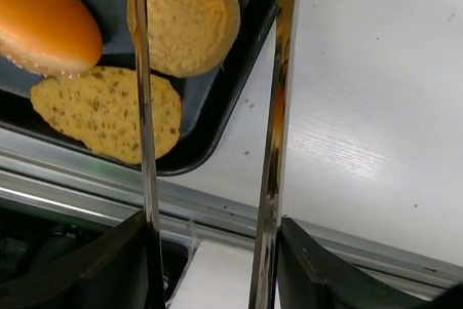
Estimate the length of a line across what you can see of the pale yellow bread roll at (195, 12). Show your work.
True size ≈ 5.1 cm
Opposite edges: (148, 16), (239, 10)
Apparent size = √((239 − 148)² + (16 − 10)²) = 91 px
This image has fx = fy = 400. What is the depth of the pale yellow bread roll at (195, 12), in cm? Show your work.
Depth = focal length × true size / apparent size = 400 × 5.1 / 91 = 22.4 cm
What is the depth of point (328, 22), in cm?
25.8
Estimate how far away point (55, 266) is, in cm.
9.3
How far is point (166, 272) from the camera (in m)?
0.364
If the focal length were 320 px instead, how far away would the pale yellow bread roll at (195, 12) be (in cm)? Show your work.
Depth = focal length × true size / apparent size = 320 × 5.1 / 91 = 17.9 cm
